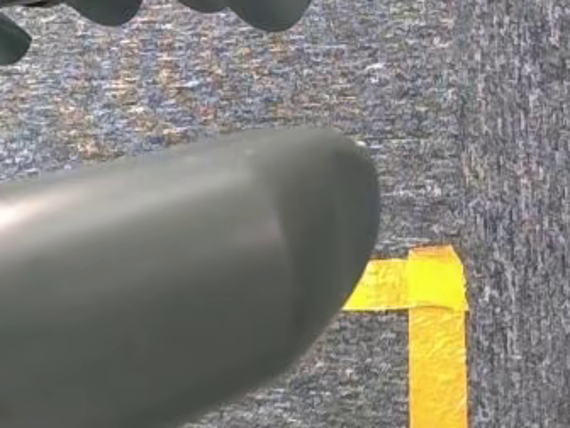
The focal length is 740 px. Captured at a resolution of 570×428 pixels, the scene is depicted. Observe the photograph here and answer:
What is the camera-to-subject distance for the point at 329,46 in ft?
1.707

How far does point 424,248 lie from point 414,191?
3.8 centimetres

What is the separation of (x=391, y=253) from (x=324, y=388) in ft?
0.310

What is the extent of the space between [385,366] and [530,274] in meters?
0.103

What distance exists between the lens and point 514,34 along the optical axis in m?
0.515

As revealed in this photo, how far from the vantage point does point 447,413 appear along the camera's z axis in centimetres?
47.7

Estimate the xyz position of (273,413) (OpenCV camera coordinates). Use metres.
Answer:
(-0.009, 0.126, 0.480)

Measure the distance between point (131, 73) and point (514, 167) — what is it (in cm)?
26.4

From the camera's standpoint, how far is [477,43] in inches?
20.30

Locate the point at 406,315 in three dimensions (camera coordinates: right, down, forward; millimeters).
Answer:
(72, 62, 488)

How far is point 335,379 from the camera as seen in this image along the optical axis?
482 millimetres

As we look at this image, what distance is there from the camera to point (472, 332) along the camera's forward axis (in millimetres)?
485

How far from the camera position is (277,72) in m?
0.518

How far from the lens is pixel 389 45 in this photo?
0.518 metres

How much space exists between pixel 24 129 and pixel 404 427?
329mm

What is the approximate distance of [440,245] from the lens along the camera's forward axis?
1.623ft

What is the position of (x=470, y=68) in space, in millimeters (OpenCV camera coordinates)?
(117, -95, 513)
